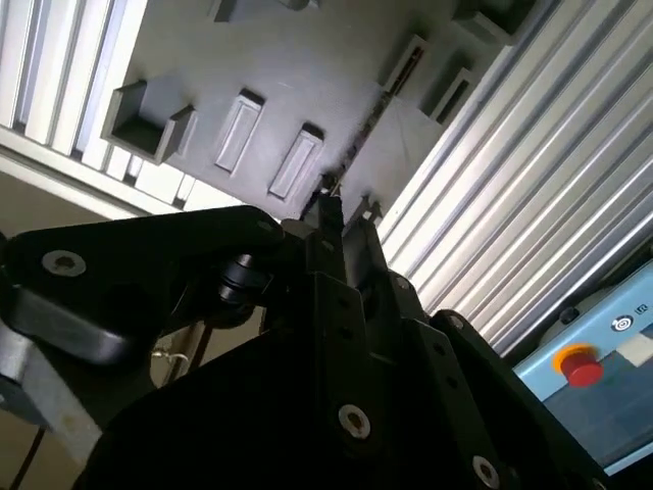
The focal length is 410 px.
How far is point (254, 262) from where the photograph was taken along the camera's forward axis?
103 mm

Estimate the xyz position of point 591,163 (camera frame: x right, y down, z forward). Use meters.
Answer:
(0.203, -0.061, 0.305)

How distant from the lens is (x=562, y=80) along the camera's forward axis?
275 mm

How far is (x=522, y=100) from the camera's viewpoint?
0.926 ft

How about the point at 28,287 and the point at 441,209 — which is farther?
the point at 441,209

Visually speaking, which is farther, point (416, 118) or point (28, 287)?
point (416, 118)

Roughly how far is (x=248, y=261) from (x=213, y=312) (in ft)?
0.05

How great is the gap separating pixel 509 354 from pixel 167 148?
366 millimetres

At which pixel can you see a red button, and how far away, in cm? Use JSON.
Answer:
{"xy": [582, 361], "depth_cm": 33.1}

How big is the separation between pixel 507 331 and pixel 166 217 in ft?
1.23

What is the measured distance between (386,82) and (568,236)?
20.5 centimetres

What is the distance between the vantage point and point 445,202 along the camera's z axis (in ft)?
1.05

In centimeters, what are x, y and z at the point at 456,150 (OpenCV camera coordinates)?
(9.8, -7.0, 29.9)

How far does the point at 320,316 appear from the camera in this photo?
0.08 m

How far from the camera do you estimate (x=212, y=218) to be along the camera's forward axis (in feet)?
0.33

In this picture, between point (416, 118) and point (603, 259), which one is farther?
point (603, 259)

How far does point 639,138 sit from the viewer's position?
0.970ft

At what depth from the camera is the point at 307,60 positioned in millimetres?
261
